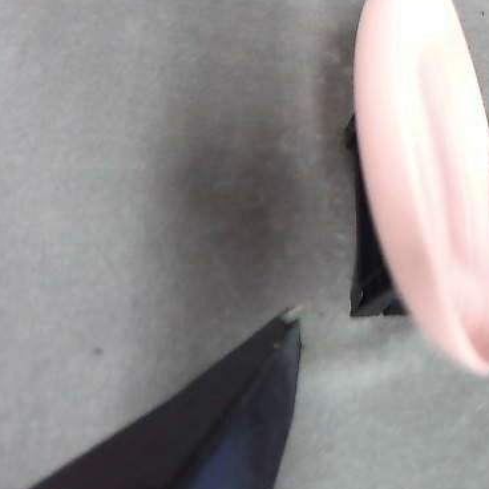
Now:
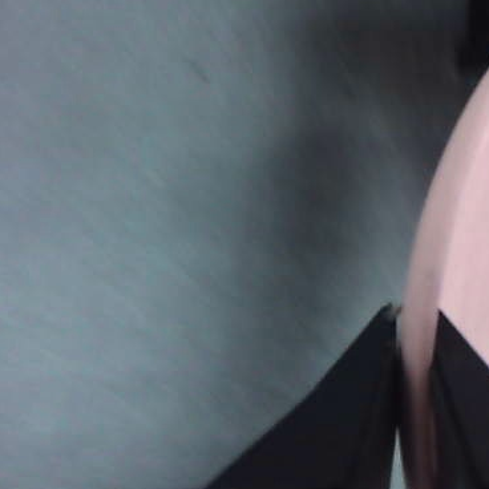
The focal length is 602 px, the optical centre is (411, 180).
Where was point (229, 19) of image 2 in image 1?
[134, 293]
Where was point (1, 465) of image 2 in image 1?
out of view
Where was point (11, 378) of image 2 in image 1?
out of view
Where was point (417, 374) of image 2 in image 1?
moved
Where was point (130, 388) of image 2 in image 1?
out of view
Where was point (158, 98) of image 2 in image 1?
[59, 384]
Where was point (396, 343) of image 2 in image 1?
on the gripper
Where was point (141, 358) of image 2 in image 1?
out of view
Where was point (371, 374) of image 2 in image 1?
on the gripper
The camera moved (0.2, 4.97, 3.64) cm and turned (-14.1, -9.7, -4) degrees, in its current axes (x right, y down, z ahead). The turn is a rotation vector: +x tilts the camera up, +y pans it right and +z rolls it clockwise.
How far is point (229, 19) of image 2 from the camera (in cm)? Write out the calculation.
Same point in image 1: (134, 293)
Lens distortion: small
Without the rotation = (134, 293) rotated by (14.1, 9.7, 4) degrees = (251, 126)
Shift in y = 126 - 19 = 107 px
Pixels from centre = 126 - 180 = -54 px
Depth = (focal length × move down - pixels from centre × move ahead) / shift = (602 × 4.97 - (-54) × 3.64) / 107 = (2991.94 - (-196.56)) / 107 = 3188.5 / 107 = 29.8 cm
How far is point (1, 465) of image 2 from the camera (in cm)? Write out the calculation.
Same point in image 1: out of view, so can't triangulate
Depth ≈ 25.6 cm
